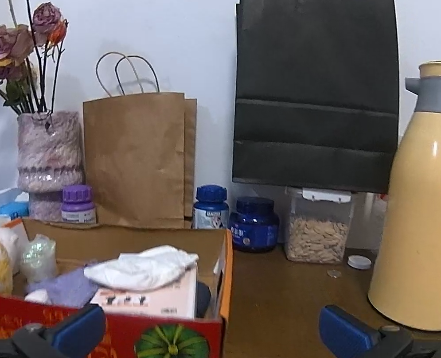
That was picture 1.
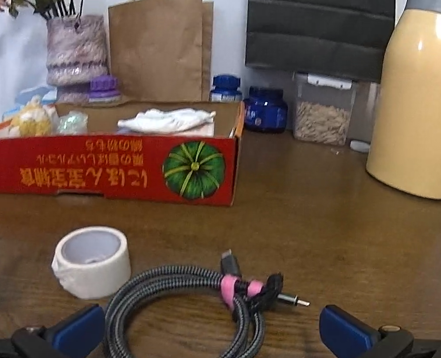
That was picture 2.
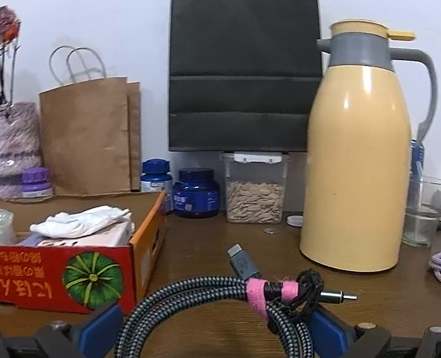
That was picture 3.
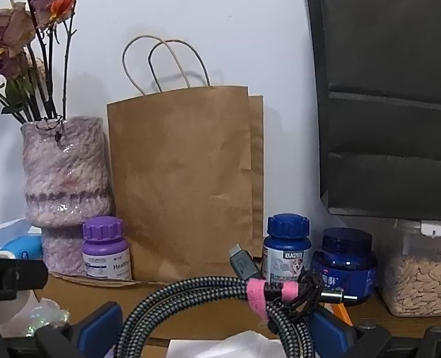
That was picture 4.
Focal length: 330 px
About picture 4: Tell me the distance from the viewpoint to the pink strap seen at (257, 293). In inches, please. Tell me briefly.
About 5.4 in.
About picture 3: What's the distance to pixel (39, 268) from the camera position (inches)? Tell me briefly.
I'd estimate 10.0 in.
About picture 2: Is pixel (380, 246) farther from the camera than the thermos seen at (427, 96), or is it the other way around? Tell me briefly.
I think the thermos seen at (427, 96).
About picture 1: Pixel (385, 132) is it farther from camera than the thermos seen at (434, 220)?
Yes.
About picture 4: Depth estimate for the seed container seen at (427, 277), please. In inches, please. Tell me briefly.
Looks like 12.2 in.
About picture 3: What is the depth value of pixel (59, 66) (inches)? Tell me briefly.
The depth is 24.6 in.
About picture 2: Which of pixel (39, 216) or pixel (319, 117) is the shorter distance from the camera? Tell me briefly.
That's pixel (39, 216).
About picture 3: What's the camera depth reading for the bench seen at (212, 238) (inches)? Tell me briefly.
The camera is 19.1 in from the bench seen at (212, 238).
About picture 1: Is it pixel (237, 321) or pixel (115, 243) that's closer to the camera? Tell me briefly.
pixel (237, 321)
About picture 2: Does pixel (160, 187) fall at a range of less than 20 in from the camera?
Yes.
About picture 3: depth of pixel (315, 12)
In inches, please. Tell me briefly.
Approximately 18.7 in.
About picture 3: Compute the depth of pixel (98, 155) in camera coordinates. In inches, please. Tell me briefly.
Approximately 22.6 in.
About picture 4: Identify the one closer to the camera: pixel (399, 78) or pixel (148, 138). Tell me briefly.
Pixel (399, 78) is closer to the camera.
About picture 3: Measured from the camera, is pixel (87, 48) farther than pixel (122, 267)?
Yes.
